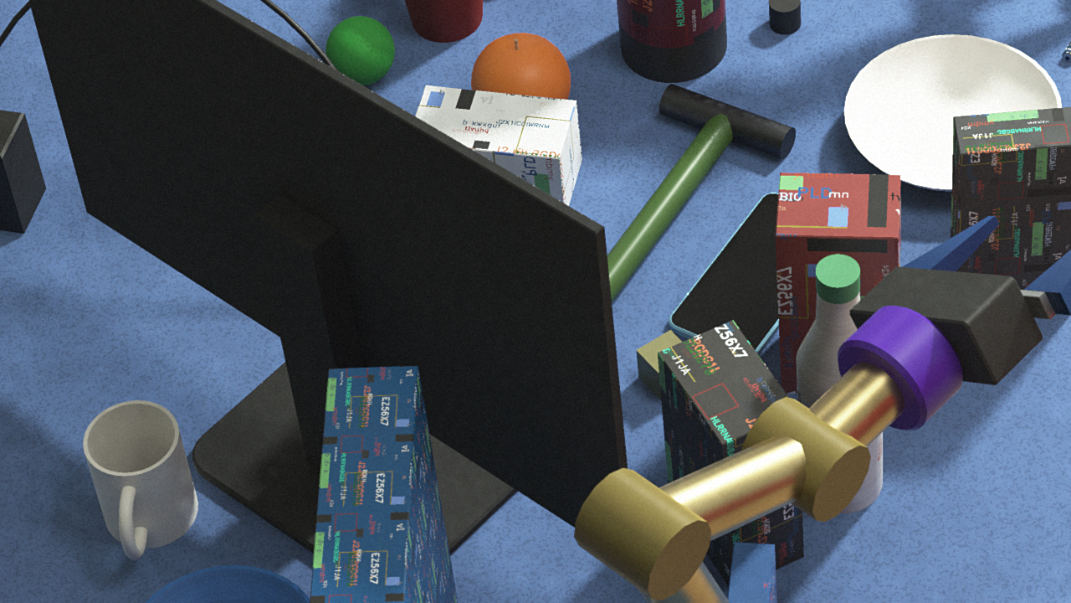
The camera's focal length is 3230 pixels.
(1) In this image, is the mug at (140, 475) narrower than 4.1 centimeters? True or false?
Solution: False.
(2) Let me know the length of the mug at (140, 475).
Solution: 11 centimeters.
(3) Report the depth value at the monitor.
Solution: 220 centimeters.
